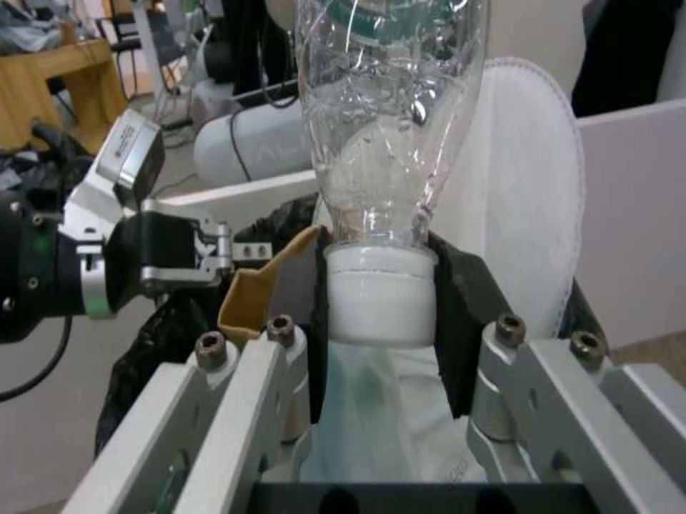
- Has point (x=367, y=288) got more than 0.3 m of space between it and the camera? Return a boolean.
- false
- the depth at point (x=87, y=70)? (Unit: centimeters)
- 200.0 cm
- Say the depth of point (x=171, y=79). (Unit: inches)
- 103.0 in
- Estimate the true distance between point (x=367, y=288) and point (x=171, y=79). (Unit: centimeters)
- 300.4 cm
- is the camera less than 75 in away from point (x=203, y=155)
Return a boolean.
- true
